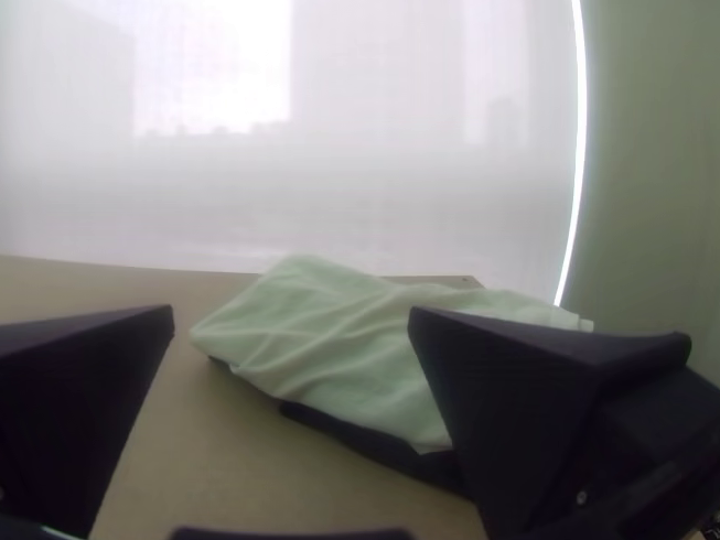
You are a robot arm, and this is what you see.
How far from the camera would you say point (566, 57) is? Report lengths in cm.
61.4

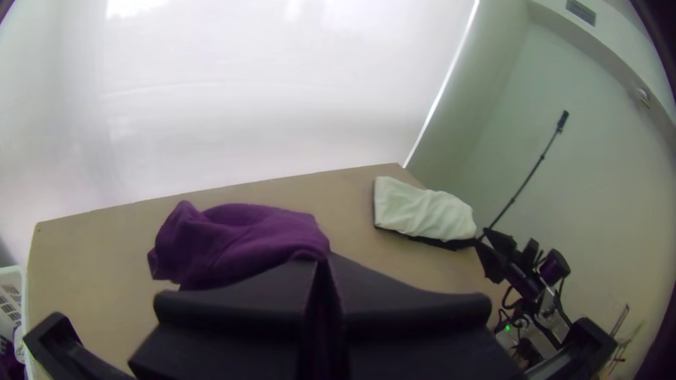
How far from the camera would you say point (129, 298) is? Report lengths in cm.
28.9

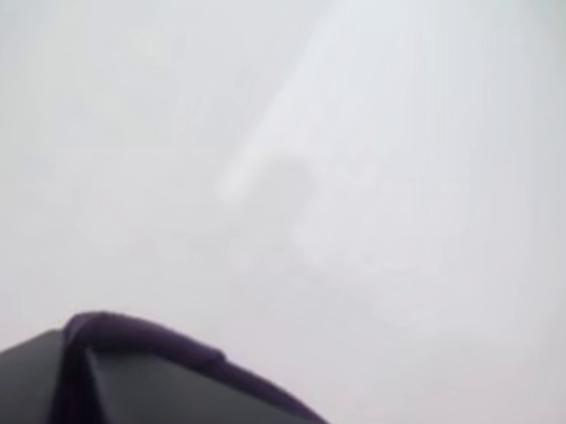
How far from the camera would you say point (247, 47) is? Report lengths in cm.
61.4

